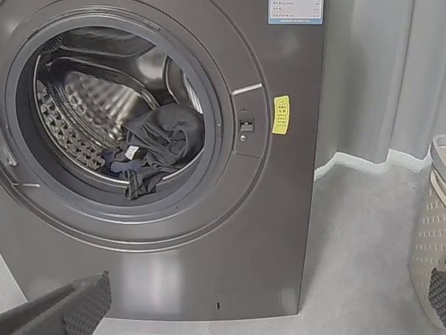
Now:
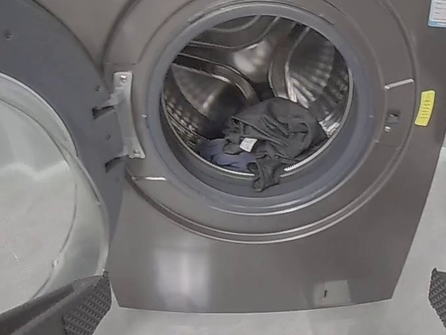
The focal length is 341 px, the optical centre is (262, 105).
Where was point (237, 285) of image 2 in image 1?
[128, 292]
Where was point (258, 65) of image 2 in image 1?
[162, 72]
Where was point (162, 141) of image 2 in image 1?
[26, 150]
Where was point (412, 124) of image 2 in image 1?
[270, 133]
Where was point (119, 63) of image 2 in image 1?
out of view
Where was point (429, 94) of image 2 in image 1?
[283, 100]
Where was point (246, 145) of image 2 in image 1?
[129, 154]
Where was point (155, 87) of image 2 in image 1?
[10, 98]
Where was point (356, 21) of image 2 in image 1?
[187, 25]
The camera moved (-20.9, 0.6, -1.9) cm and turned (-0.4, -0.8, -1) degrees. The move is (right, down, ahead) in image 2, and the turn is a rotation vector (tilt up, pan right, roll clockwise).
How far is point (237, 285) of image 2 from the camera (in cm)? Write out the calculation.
Same point in image 1: (128, 292)
Lens distortion: too large to triangulate
Depth by eye ≈ 61.1 cm
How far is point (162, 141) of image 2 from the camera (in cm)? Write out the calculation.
Same point in image 1: (26, 150)
Lens distortion: too large to triangulate
Depth by eye ≈ 48.1 cm
